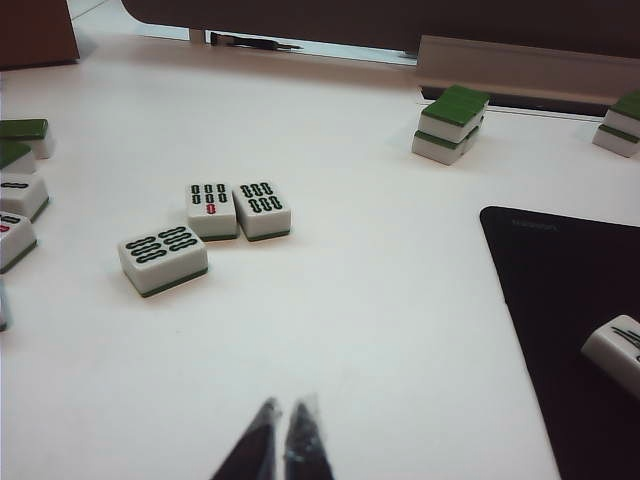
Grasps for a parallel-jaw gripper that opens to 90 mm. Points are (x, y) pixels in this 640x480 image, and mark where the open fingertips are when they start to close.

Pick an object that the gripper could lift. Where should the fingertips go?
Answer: [[102, 251], [232, 275]]

